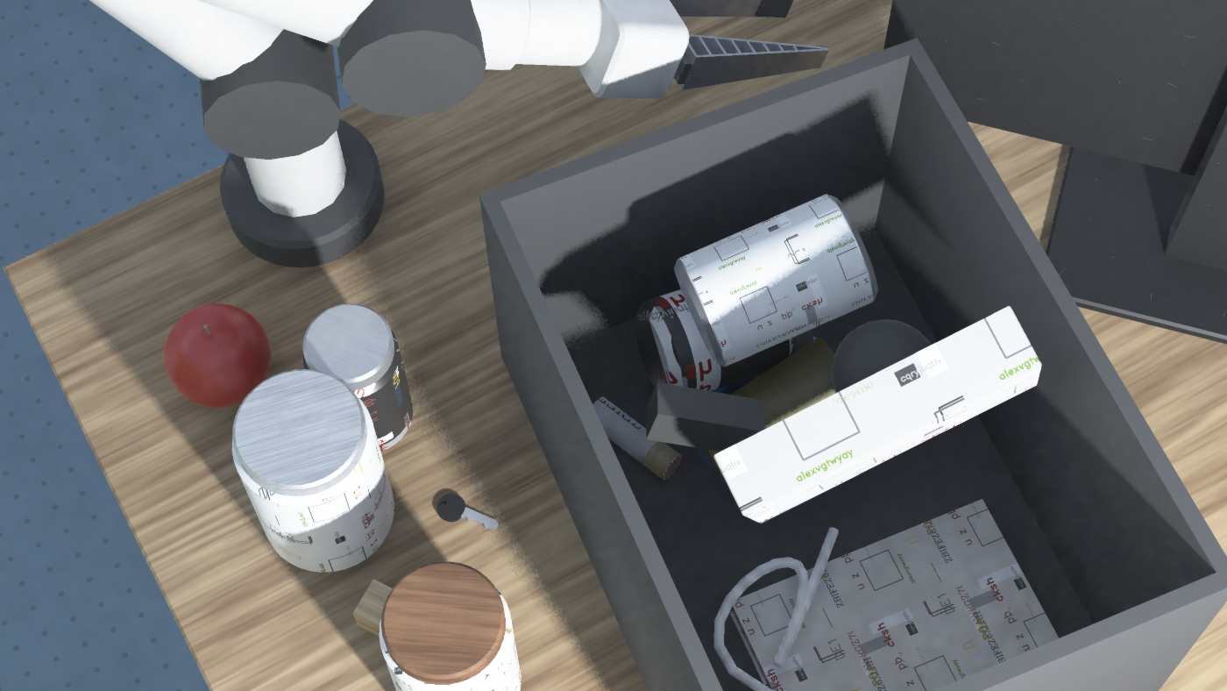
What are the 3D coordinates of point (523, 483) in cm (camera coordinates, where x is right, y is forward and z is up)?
(-6.2, 136.8, -9.5)

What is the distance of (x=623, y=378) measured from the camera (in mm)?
1401

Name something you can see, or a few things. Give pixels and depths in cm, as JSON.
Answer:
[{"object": "jar", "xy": [363, 365], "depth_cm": 128.4}, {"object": "block", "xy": [701, 417], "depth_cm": 119.1}]

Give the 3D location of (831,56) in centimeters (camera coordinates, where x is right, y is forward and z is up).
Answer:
(16.8, 152.9, 22.3)

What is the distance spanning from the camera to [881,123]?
1.323m

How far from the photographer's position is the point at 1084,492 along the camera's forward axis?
1.245 m

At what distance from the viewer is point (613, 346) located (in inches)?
55.62

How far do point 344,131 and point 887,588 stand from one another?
1.700 ft

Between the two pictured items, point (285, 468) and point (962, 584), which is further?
point (962, 584)

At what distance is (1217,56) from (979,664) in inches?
16.48

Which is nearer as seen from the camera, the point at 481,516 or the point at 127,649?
the point at 481,516

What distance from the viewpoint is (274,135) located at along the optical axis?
4.295 feet

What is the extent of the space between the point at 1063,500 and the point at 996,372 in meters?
0.205

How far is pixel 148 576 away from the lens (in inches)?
83.60

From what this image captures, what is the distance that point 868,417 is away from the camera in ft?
3.686

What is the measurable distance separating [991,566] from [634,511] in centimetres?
30.9

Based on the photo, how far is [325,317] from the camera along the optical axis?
130.1 cm

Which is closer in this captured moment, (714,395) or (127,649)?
(714,395)
